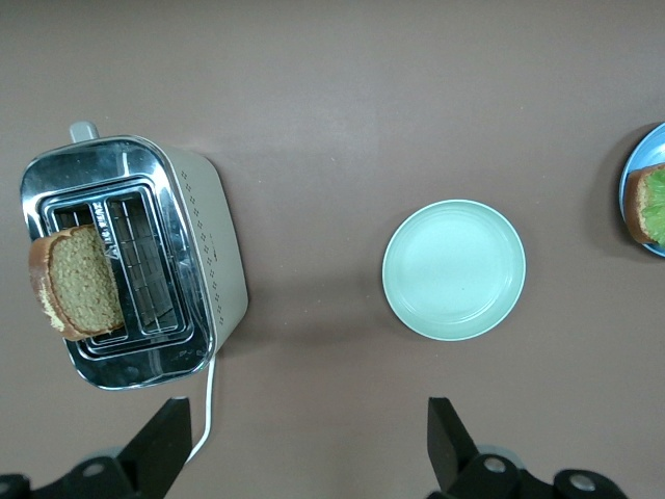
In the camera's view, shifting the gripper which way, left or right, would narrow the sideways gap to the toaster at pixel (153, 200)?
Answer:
left
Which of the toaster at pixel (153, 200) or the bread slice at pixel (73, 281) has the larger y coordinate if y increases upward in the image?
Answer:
the toaster
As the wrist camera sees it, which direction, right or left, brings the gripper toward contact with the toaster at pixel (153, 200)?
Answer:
left
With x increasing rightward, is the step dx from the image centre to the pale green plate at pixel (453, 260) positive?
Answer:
yes
